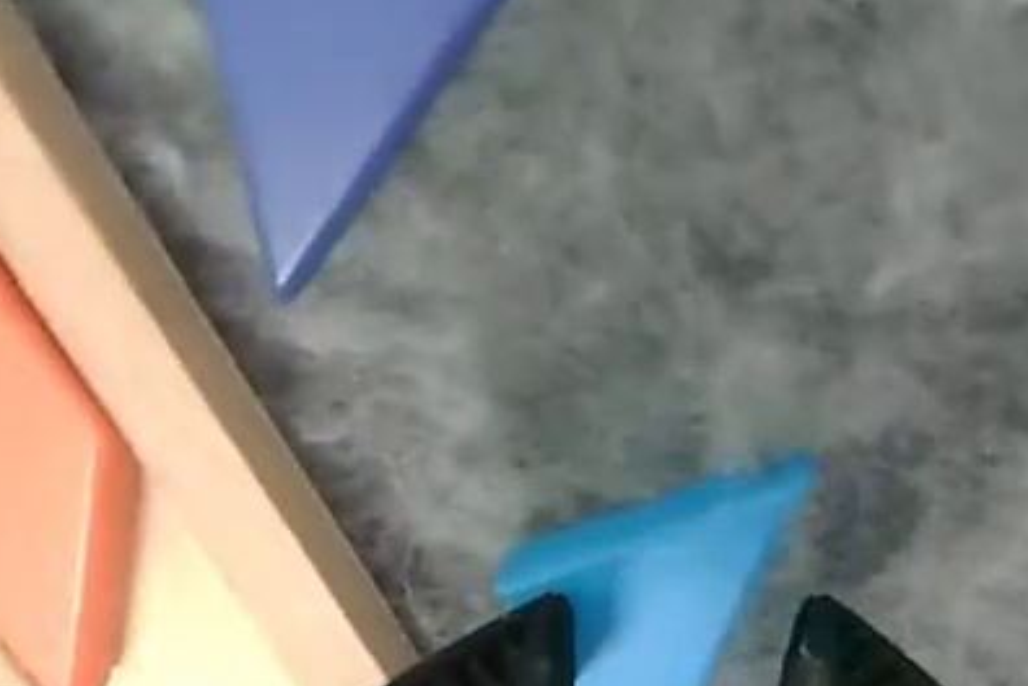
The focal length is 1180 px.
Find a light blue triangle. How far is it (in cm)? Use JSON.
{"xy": [647, 617], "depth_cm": 12.3}
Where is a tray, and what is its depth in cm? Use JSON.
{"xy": [53, 214], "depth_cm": 10.9}
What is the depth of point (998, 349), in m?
0.116
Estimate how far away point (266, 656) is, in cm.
13.3
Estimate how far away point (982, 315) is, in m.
0.115
